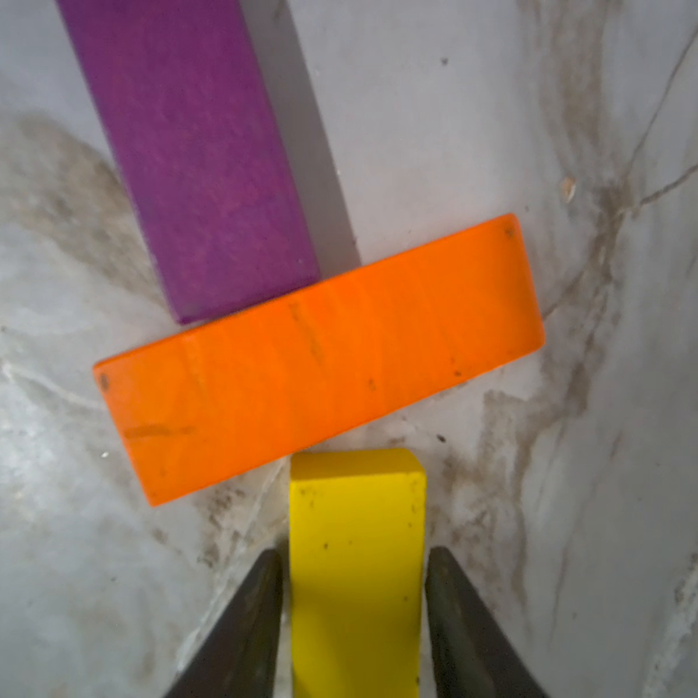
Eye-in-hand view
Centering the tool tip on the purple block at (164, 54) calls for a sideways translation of 3.4 centimeters left.
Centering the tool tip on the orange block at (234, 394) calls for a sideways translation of 2.4 centimeters left.
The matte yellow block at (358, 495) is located 2.6 centimeters from the end effector's fingertips.
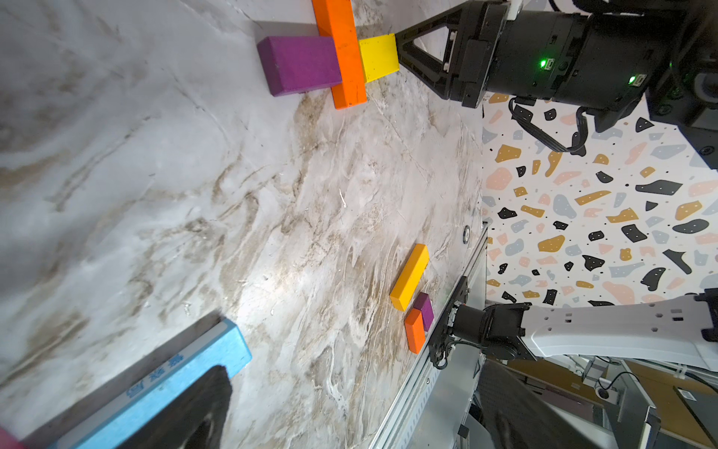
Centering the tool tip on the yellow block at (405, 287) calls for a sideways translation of 6.6 centimeters right.
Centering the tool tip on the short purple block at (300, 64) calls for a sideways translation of 3.6 centimeters left.
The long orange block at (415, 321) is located 29.3 centimeters from the end effector's fingertips.
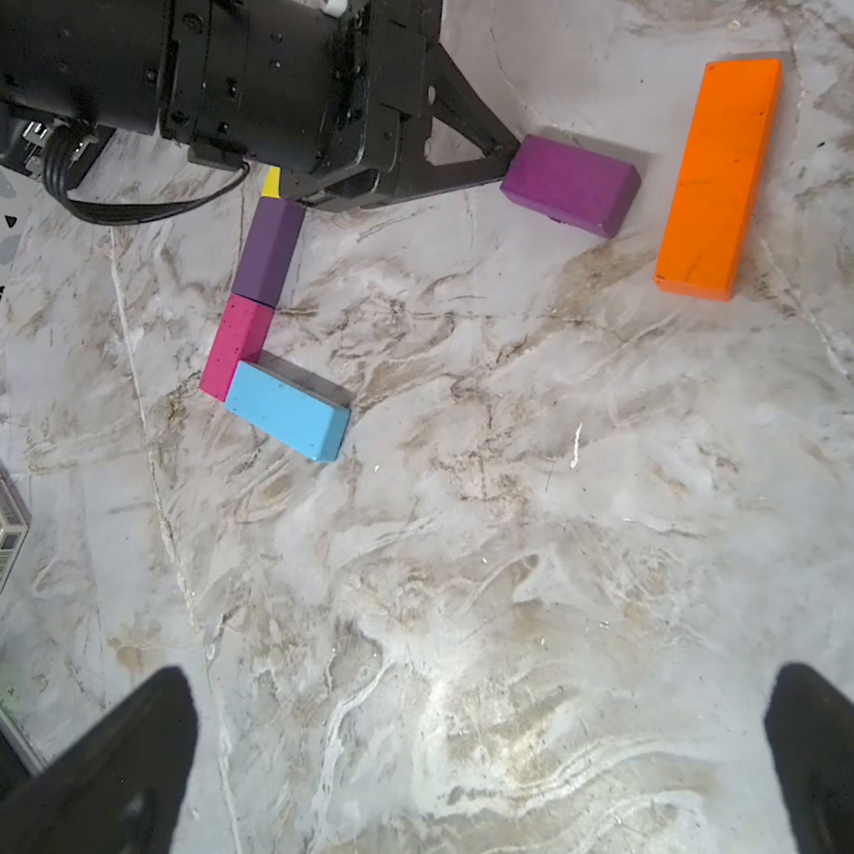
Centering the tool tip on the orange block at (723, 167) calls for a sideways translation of 9.1 centimeters right.
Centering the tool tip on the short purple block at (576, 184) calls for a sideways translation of 3.8 centimeters right.
